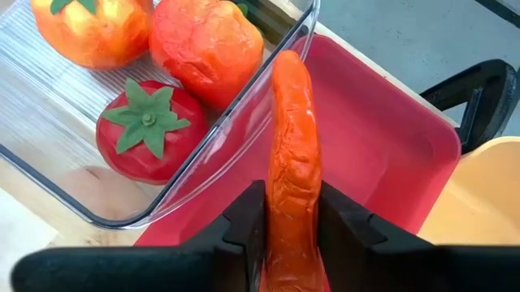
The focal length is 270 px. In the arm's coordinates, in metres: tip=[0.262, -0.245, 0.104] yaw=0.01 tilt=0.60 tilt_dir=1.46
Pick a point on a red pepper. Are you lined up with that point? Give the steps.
Red pepper: at (206, 45)
Where the gripper would land, going straight down: (288, 191)
Gap right in the picture ≈ -0.041 m
Gap up in the picture ≈ 0.086 m
Picture right, in the arm's axes = (cos(yaw), sin(yaw)) = (cos(0.01), sin(0.01)) = (1.000, 0.010)
Picture up, in the arm's axes = (-sin(yaw), cos(yaw)) = (-0.010, 1.000)
Move = gap right × picture right + gap up × picture up = -0.041 × (1.000, 0.010) + 0.086 × (-0.010, 1.000) = (-0.042, 0.086) m
New position = tip + move = (0.262, -0.245) + (-0.042, 0.086) = (0.220, -0.159) m
Distance to move = √((-0.042)² + 0.086²) = 0.096 m
Lined up (within 0.02 m)? 0.096 ≥ 0.02, so no
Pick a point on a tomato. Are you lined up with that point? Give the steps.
Tomato: at (146, 129)
Where the gripper would land, going straight down: (288, 191)
Gap right in the picture ≈ -0.073 m
Gap up in the picture ≈ 0.037 m
Picture right, in the arm's axes = (cos(yaw), sin(yaw)) = (cos(0.01), sin(0.01)) = (1.000, 0.010)
Picture up, in the arm's axes = (-sin(yaw), cos(yaw)) = (-0.010, 1.000)
Move = gap right × picture right + gap up × picture up = -0.073 × (1.000, 0.010) + 0.037 × (-0.010, 1.000) = (-0.073, 0.036) m
New position = tip + move = (0.262, -0.245) + (-0.073, 0.036) = (0.189, -0.209) m
Distance to move = √((-0.073)² + 0.036²) = 0.081 m
Lined up (within 0.02 m)? 0.081 ≥ 0.02, so no
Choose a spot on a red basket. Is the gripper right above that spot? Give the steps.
Red basket: at (382, 154)
Where the gripper would land, going straight down: (288, 191)
Gap right in the picture ≈ 0.099 m
Gap up in the picture ≈ 0.040 m
Picture right, in the arm's axes = (cos(yaw), sin(yaw)) = (cos(0.01), sin(0.01)) = (1.000, 0.010)
Picture up, in the arm's axes = (-sin(yaw), cos(yaw)) = (-0.010, 1.000)
Move = gap right × picture right + gap up × picture up = 0.099 × (1.000, 0.010) + 0.040 × (-0.010, 1.000) = (0.099, 0.041) m
New position = tip + move = (0.262, -0.245) + (0.099, 0.041) = (0.361, -0.204) m
Distance to move = √(0.099² + 0.041²) = 0.107 m
Lined up (within 0.02 m)? 0.107 ≥ 0.02, so no
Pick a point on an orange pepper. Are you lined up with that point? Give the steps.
Orange pepper: at (93, 29)
Where the gripper would land, going straight down: (288, 191)
Gap right in the picture ≈ -0.115 m
Gap up in the picture ≈ 0.103 m
Picture right, in the arm's axes = (cos(yaw), sin(yaw)) = (cos(0.01), sin(0.01)) = (1.000, 0.010)
Picture up, in the arm's axes = (-sin(yaw), cos(yaw)) = (-0.010, 1.000)
Move = gap right × picture right + gap up × picture up = -0.115 × (1.000, 0.010) + 0.103 × (-0.010, 1.000) = (-0.116, 0.102) m
New position = tip + move = (0.262, -0.245) + (-0.116, 0.102) = (0.146, -0.143) m
Distance to move = √((-0.116)² + 0.102²) = 0.154 m
Lined up (within 0.02 m)? 0.154 ≥ 0.02, so no
